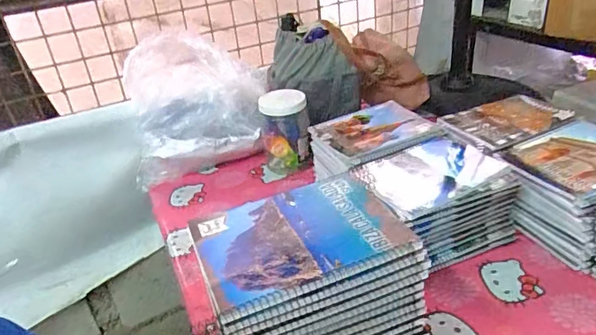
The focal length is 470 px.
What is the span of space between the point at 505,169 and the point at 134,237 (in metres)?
0.820

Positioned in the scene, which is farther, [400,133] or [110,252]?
[110,252]

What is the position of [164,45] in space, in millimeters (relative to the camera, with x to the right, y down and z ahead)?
(-277, -254, 961)

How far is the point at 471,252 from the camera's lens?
709 mm

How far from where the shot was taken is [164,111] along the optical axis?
3.306 ft

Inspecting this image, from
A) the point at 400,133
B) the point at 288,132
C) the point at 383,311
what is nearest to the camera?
the point at 383,311

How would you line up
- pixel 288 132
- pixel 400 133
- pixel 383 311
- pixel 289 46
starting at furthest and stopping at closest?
pixel 289 46, pixel 288 132, pixel 400 133, pixel 383 311

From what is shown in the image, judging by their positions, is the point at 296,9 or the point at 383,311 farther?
the point at 296,9

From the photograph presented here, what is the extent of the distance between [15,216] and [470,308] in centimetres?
88.7

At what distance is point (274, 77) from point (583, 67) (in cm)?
104.8

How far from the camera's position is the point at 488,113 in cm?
86.2

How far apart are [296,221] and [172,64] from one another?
61.1cm

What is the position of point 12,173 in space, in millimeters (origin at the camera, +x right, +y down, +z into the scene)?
(-584, 13, 949)

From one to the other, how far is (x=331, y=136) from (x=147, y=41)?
0.440 m

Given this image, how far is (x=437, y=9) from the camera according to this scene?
4.105 feet

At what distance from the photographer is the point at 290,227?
48.9cm

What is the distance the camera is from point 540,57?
4.688ft

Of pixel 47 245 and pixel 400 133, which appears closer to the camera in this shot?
pixel 400 133

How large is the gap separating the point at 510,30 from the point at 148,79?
2.902ft

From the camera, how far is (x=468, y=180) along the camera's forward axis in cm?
69.4

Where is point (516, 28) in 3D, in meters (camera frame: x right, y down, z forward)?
(0.541, -0.344, 1.156)

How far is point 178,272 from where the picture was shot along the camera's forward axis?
2.490ft

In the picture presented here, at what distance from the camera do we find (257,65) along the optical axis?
111.7 centimetres
